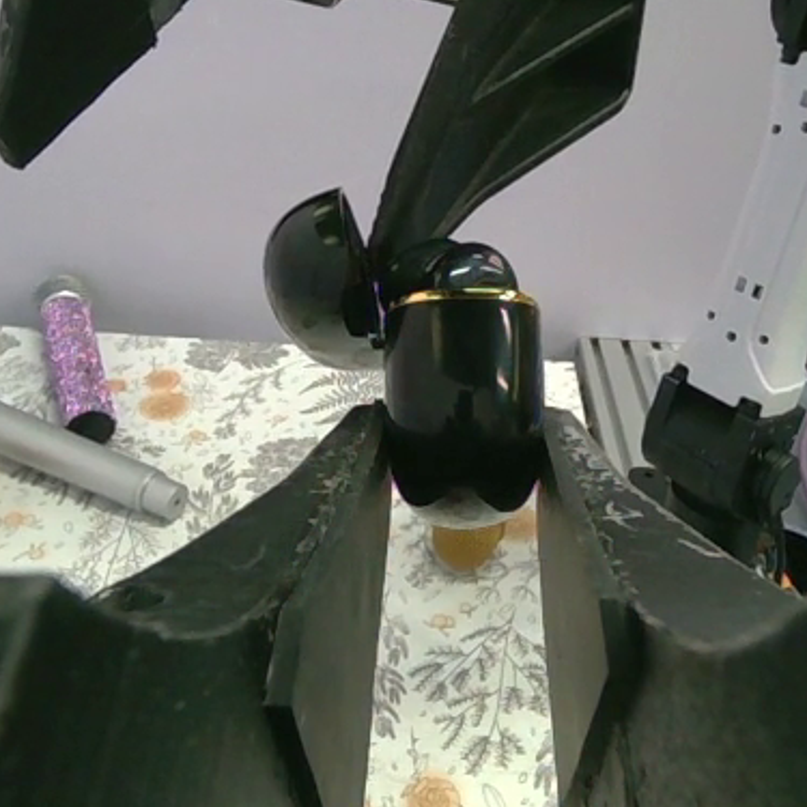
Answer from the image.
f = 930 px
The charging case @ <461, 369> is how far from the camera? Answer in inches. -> 4.7 inches
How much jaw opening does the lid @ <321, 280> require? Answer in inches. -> 0.6 inches
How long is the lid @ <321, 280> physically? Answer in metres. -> 0.024 metres
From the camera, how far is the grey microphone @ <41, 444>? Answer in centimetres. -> 64.6 centimetres
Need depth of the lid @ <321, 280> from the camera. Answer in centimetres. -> 12.5 centimetres
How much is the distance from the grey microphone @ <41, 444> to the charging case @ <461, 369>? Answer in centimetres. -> 61.2 centimetres
